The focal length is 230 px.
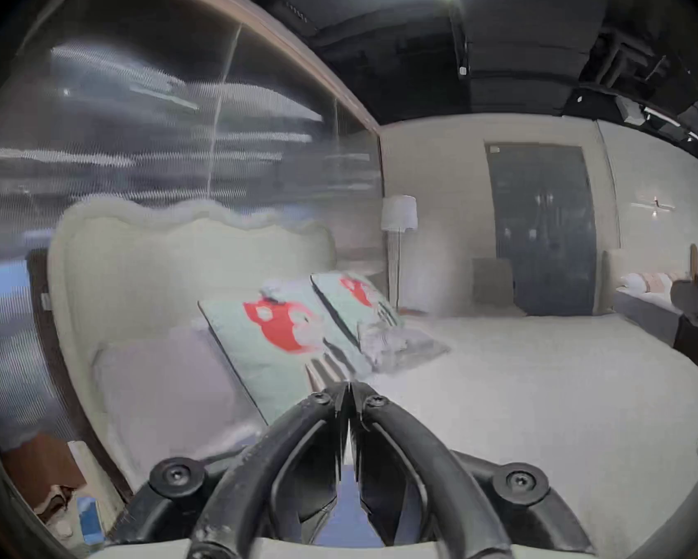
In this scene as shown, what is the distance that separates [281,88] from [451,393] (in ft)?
6.143

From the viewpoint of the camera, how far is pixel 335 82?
1.754m

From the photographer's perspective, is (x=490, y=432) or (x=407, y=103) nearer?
(x=490, y=432)

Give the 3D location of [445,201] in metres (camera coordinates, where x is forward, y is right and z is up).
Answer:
(2.640, 1.190, 0.971)

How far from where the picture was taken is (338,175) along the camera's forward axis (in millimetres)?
1883

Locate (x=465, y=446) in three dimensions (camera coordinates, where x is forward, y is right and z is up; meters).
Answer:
(0.355, 0.234, -0.338)

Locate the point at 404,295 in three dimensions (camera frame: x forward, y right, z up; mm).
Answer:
(2984, 723, -208)

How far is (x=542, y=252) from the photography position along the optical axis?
2174 mm

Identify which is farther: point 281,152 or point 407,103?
point 407,103

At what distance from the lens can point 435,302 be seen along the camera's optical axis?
2819 millimetres

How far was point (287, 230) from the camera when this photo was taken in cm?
123.2

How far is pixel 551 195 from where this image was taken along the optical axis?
6.647 ft

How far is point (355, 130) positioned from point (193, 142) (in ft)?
6.494

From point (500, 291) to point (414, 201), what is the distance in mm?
1173

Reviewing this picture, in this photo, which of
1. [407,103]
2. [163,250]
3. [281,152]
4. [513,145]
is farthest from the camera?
[407,103]

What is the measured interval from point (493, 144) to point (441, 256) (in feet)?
5.412

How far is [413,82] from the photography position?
8.398ft

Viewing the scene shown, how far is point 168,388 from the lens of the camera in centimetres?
40.0

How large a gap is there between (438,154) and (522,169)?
1.108 m

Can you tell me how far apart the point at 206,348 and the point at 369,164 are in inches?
103.17

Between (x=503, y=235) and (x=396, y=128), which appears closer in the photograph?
(x=503, y=235)

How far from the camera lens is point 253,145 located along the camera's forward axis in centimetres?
103.7

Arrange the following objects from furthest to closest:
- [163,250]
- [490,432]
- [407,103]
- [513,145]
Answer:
1. [407,103]
2. [513,145]
3. [163,250]
4. [490,432]
